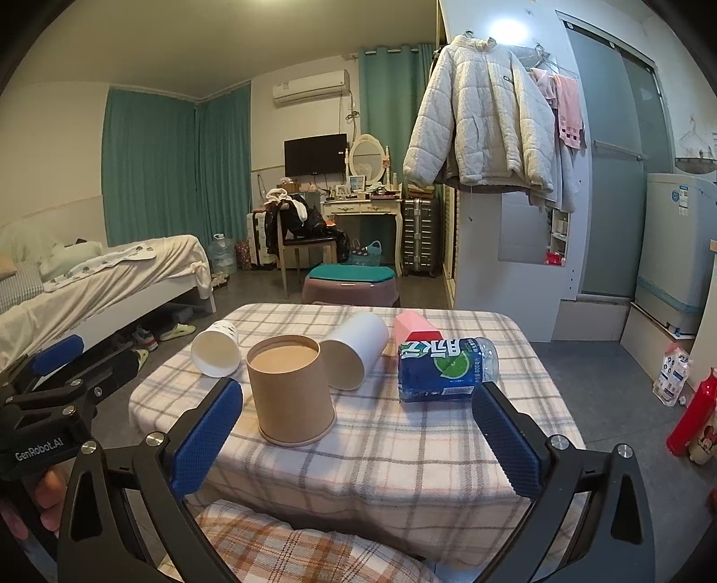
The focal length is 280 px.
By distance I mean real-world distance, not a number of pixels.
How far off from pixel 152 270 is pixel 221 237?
1.581 metres

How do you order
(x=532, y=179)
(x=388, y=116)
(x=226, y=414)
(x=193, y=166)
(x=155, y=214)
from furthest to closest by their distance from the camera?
(x=193, y=166) > (x=155, y=214) > (x=388, y=116) > (x=532, y=179) > (x=226, y=414)

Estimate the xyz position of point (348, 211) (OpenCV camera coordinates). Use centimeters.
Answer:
(-9.2, -82.8, 246.6)

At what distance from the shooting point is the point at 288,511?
22.7 cm

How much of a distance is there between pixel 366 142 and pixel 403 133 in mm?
385

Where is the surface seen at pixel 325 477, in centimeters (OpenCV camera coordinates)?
(-3.0, 15.7, 20.9)

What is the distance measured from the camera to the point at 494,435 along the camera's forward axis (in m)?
0.083

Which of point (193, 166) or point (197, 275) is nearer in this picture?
point (197, 275)

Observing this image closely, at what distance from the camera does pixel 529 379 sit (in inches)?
12.30

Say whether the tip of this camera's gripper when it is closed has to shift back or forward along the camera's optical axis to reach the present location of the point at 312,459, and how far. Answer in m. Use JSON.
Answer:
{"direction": "forward", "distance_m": 0.100}

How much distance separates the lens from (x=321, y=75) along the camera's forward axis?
2240mm

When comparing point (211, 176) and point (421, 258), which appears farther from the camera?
point (211, 176)

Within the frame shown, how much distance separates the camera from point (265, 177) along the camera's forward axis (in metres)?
2.987

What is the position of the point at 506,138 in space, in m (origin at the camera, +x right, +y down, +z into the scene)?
(0.589, -0.649, 0.852)

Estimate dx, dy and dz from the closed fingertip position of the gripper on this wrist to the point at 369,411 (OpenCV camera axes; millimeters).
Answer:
(11, 87, 164)

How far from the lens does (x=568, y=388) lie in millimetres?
935

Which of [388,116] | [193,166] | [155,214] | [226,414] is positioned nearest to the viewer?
[226,414]

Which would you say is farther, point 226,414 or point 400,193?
point 400,193

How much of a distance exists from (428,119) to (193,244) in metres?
1.586

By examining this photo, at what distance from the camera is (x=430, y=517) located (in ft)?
0.620

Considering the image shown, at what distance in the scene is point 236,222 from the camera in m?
3.303

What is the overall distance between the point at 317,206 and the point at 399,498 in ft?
9.196

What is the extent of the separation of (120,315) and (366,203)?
2.125 m

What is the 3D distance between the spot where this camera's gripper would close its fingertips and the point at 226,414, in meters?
0.065

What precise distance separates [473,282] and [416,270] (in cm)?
125.0

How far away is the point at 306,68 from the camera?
234.9 centimetres

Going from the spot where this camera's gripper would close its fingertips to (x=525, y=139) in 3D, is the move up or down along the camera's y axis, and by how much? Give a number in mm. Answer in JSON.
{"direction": "up", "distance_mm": 668}
